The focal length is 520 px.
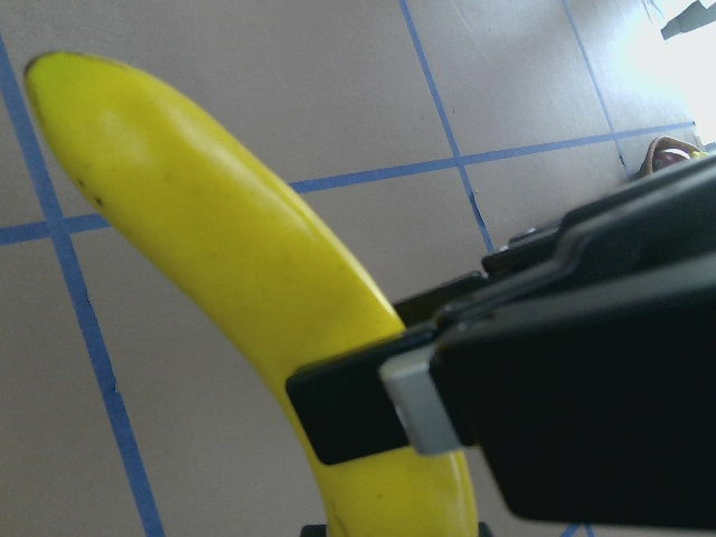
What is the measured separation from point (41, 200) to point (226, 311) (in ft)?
0.83

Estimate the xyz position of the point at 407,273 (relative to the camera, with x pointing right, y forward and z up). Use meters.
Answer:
(0.046, 0.477, -0.003)

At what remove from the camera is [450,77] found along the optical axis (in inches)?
23.03

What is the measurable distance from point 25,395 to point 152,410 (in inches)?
2.71

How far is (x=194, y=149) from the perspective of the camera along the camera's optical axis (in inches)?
4.58

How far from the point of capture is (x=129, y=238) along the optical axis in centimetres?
12.2

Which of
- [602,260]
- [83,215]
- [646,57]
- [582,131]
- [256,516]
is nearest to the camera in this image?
[602,260]

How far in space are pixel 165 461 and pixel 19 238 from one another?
15.6 cm

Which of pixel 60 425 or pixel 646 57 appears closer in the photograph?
pixel 60 425

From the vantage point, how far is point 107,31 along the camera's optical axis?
1.170 ft

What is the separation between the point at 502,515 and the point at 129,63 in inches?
19.21

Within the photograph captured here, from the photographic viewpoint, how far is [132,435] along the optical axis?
309 mm

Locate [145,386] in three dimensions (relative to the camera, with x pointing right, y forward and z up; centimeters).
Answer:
(-13.1, 32.0, -7.1)

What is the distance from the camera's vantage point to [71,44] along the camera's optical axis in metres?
0.34

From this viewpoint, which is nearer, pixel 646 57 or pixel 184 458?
pixel 184 458

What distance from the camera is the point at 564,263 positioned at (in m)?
0.08

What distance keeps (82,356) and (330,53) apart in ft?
1.10

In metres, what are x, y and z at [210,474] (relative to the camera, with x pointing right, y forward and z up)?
(-0.094, 0.332, -0.131)

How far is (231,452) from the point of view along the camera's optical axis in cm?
34.2

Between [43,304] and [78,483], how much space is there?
0.10m

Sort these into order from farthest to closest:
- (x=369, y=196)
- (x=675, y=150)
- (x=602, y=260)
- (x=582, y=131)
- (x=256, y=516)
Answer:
(x=675, y=150) → (x=582, y=131) → (x=369, y=196) → (x=256, y=516) → (x=602, y=260)

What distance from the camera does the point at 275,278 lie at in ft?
0.38

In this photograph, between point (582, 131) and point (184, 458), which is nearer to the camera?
point (184, 458)
